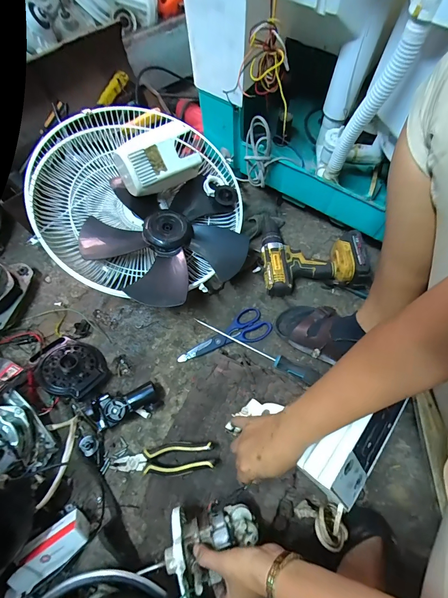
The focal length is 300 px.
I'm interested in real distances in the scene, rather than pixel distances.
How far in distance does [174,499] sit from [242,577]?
19.8cm

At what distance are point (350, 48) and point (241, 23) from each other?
0.185m

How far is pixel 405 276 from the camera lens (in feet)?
1.366

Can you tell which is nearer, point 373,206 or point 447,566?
point 447,566

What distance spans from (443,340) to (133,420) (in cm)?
54.1

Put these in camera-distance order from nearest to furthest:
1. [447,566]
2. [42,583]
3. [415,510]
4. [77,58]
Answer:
[447,566] → [42,583] → [415,510] → [77,58]

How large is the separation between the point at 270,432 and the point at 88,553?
373 millimetres

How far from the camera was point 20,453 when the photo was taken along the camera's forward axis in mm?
500

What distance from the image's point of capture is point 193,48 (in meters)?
0.504

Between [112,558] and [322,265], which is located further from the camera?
[322,265]

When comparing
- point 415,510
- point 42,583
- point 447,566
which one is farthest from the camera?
point 415,510

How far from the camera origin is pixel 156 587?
1.402 ft

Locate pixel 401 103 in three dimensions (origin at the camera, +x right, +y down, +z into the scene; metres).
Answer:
(0.274, -0.301, 0.456)

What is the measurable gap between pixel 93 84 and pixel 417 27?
689 millimetres

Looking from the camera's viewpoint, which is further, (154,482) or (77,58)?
(77,58)

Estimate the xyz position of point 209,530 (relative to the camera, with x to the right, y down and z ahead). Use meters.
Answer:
(-0.021, 0.340, 0.435)

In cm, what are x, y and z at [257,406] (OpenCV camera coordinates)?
(5.7, 18.4, 50.8)

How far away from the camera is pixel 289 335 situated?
618mm

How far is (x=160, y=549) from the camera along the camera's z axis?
51.8cm

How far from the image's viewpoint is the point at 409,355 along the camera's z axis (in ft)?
0.888

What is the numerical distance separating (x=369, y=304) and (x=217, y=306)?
0.317 metres

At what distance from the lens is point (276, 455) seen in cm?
36.9

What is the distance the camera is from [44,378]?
563 mm
